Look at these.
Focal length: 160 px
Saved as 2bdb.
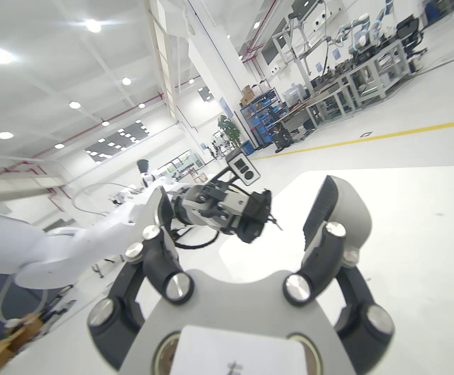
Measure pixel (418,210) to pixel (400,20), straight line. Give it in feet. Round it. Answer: around 21 feet
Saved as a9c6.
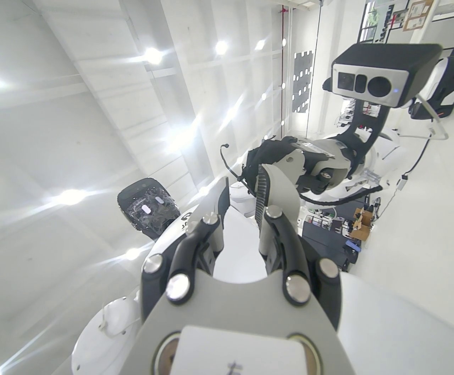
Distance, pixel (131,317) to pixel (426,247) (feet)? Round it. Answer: around 8 feet
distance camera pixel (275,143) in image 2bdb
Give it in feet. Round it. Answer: around 14 feet
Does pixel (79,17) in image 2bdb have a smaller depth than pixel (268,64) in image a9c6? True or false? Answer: true
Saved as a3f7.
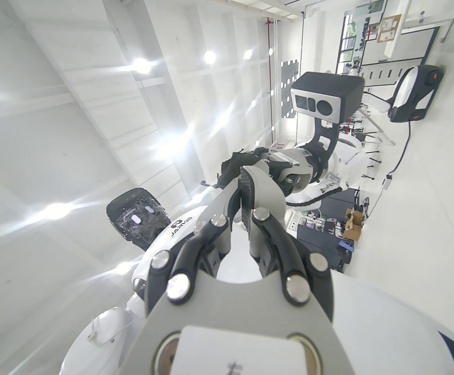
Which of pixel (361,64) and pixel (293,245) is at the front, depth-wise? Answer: pixel (293,245)
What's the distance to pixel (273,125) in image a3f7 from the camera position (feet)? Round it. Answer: around 28 feet
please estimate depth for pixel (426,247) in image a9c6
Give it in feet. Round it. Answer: around 5 feet
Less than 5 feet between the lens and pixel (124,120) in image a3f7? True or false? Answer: false
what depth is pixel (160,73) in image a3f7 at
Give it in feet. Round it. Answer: around 14 feet
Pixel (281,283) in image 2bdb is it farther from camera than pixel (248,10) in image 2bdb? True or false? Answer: false
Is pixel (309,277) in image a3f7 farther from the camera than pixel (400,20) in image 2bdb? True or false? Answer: false
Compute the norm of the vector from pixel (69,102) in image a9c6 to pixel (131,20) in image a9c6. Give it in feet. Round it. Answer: around 7 feet
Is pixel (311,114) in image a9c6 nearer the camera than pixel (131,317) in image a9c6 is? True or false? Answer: false
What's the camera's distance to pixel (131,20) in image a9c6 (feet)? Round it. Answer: around 11 feet
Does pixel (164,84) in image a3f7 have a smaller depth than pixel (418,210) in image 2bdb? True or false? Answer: false
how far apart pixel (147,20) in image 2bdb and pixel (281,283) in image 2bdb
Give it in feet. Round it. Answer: around 22 feet
